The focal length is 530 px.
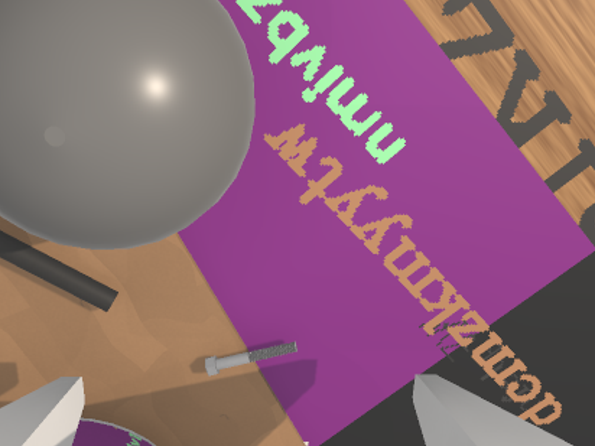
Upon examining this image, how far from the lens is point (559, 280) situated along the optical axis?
149 millimetres

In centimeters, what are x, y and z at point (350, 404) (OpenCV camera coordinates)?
(1.6, 5.4, 16.1)

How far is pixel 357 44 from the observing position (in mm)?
121

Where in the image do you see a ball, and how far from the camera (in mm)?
(94, 95), 69 mm

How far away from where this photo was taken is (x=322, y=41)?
0.12 meters

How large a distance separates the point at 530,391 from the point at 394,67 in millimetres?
106

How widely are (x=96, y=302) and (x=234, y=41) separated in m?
0.08

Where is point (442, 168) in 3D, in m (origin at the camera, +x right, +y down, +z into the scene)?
(0.036, -0.014, 0.134)

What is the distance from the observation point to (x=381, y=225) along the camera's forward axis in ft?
0.46

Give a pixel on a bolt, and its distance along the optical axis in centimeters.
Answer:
[247, 357], 14.6 centimeters

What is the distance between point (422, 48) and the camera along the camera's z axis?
0.403ft

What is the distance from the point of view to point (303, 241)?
14.0 centimetres

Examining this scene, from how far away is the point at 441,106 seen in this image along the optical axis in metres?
0.13

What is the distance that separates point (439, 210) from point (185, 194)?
0.08 meters

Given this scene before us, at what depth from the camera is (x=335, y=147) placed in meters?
0.13
